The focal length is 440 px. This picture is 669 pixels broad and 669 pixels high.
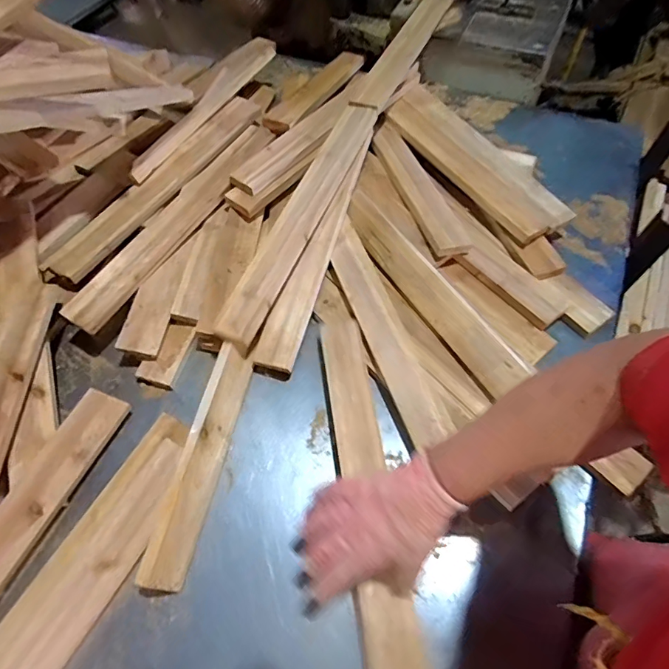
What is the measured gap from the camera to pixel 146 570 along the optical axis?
49.5 cm

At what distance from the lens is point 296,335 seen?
0.68m

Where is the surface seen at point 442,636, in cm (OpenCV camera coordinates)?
(12.2, 34.2, 49.8)

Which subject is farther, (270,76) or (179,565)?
(270,76)

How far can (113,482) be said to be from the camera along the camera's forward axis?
602 mm

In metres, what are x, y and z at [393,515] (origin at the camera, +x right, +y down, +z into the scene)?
(0.057, 0.174, 0.425)

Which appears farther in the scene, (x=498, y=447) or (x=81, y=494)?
(x=81, y=494)

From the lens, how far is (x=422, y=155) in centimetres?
88.2

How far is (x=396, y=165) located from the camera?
2.808 ft

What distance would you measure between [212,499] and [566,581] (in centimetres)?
46.0

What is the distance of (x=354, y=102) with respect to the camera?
33.20 inches

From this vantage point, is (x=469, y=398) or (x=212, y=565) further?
(x=469, y=398)

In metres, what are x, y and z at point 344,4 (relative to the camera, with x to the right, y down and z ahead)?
(0.026, -0.858, 1.143)

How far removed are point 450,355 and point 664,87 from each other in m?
2.32

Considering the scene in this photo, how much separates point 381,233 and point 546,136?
502 mm

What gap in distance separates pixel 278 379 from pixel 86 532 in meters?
0.32

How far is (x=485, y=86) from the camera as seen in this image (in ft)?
3.44

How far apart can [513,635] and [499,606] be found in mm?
31

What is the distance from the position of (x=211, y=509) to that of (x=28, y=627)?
0.23 meters

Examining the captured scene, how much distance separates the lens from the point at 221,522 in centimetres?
58.1

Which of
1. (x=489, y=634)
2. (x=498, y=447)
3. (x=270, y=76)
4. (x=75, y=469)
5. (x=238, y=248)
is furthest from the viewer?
(x=270, y=76)

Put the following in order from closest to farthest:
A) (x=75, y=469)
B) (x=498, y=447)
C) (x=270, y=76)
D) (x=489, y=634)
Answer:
1. (x=498, y=447)
2. (x=489, y=634)
3. (x=75, y=469)
4. (x=270, y=76)

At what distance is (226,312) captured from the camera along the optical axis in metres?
0.66
